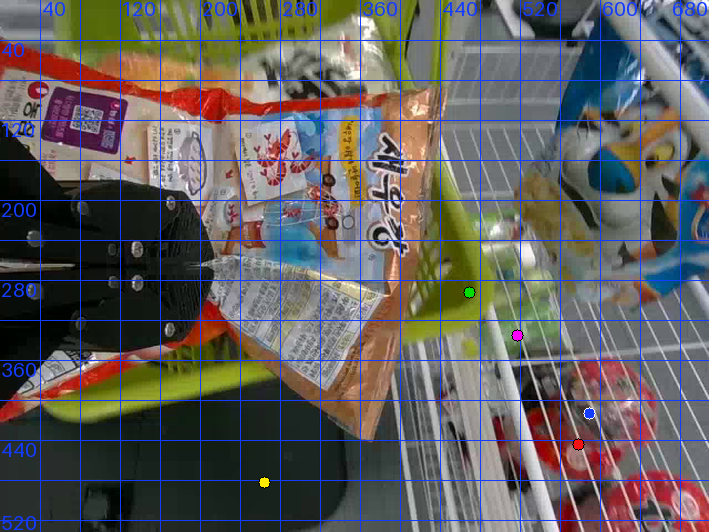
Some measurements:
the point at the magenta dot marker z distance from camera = 26.8 inches.
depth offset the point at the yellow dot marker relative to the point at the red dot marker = 3.4 inches.
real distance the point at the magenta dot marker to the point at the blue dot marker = 8.2 inches.
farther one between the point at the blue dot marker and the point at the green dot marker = The point at the blue dot marker.
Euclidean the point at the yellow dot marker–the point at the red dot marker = 16.6 inches.
